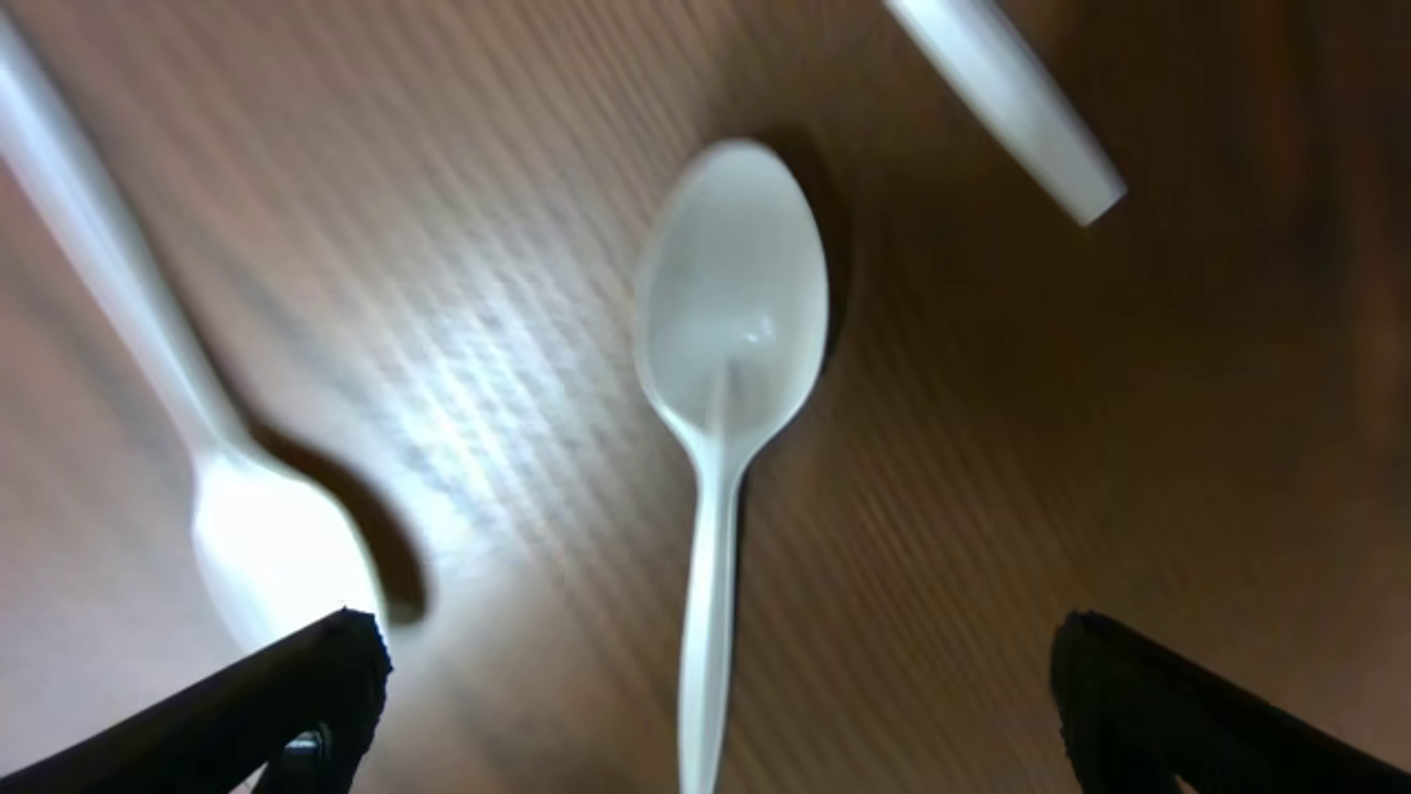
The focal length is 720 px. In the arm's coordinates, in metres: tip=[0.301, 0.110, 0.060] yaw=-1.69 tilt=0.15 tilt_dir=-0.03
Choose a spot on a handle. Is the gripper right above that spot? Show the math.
Handle: at (51, 157)
Going straight down, the gripper lands at: (713, 460)
Offset right in the picture ≈ -0.137 m
Offset up in the picture ≈ 0.062 m
Picture right, in the arm's axes = (cos(yaw), sin(yaw)) = (cos(-1.69), sin(-1.69)) = (-0.119, -0.993)
Picture up, in the arm's axes = (-sin(yaw), cos(yaw)) = (0.993, -0.119)
Move = offset right * picture right + offset up * picture up = -0.137 * (-0.119, -0.993) + 0.062 * (0.993, -0.119) = (0.078, 0.129) m
New position = tip + move = (0.301, 0.110) + (0.078, 0.129) = (0.379, 0.239) m
Distance to move = sqrt(0.078^2 + 0.129^2) = 0.151 m
Lined up (within 0.02 m)? 0.151 >= 0.02, so no
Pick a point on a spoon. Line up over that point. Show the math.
Spoon: at (733, 287)
Going straight down, the gripper lands at: (713, 460)
Offset right in the picture ≈ 0.003 m
Offset up in the picture ≈ 0.039 m
Picture right, in the arm's axes = (cos(yaw), sin(yaw)) = (cos(-1.69), sin(-1.69)) = (-0.119, -0.993)
Picture up, in the arm's axes = (-sin(yaw), cos(yaw)) = (0.993, -0.119)
Move = offset right * picture right + offset up * picture up = 0.003 * (-0.119, -0.993) + 0.039 * (0.993, -0.119) = (0.038, -0.008) m
New position = tip + move = (0.301, 0.110) + (0.038, -0.008) = (0.339, 0.102) m
Distance to move = sqrt(0.038^2 + (-0.008)^2) = 0.039 m
Already lined up (within 0.02 m)? 0.039 >= 0.02, so no
